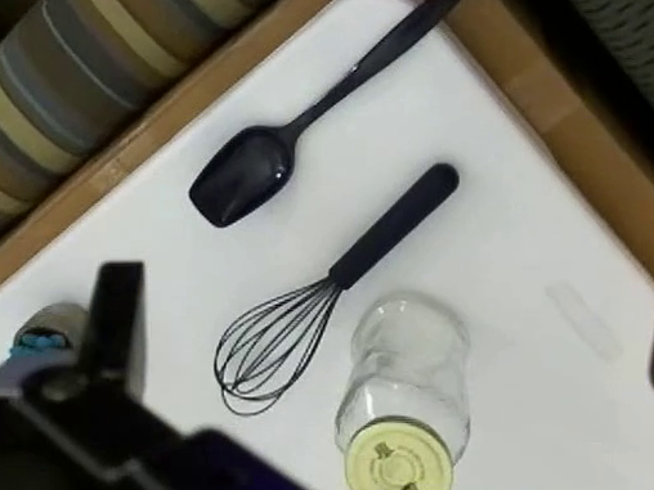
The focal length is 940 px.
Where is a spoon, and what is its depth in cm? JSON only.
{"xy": [241, 179], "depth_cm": 70.9}
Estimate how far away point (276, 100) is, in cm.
71.4
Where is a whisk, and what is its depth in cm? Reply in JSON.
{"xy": [269, 340], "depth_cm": 77.8}
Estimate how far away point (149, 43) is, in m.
0.79
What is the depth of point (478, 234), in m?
0.71
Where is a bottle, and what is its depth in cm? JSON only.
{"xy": [402, 417], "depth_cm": 59.8}
